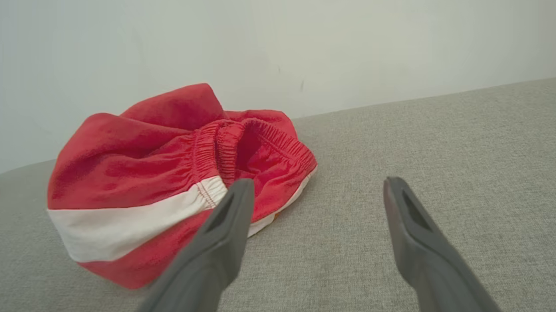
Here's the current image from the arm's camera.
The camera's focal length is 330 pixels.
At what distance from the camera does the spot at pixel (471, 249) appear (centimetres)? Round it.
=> Looking through the camera, the spot at pixel (471, 249) is about 19 cm away.
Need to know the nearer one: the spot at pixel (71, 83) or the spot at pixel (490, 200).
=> Weighing the spot at pixel (71, 83) against the spot at pixel (490, 200) for camera distance, the nearer is the spot at pixel (490, 200).
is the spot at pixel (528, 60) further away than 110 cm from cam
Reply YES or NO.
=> NO
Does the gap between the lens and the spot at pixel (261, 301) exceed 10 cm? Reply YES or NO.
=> YES
